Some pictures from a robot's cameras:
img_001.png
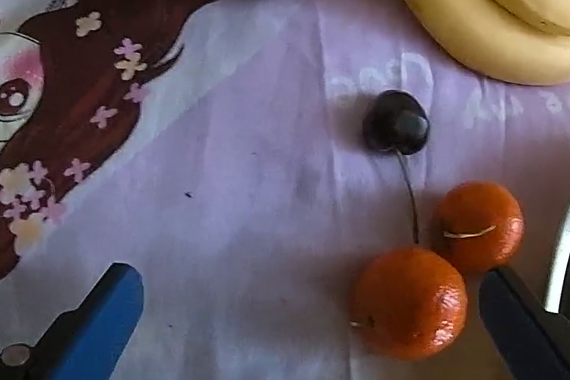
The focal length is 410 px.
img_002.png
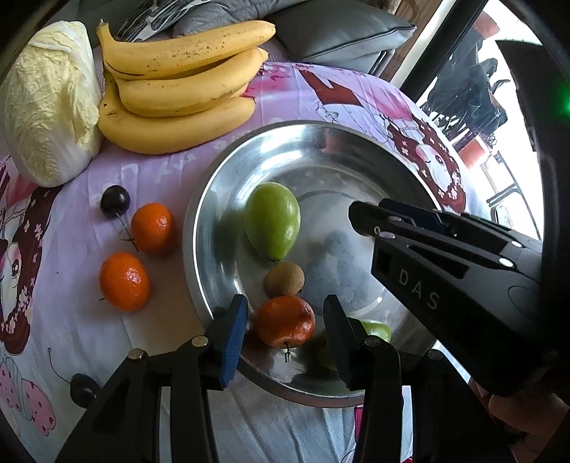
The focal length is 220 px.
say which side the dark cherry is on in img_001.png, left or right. right
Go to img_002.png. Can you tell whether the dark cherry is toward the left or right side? left
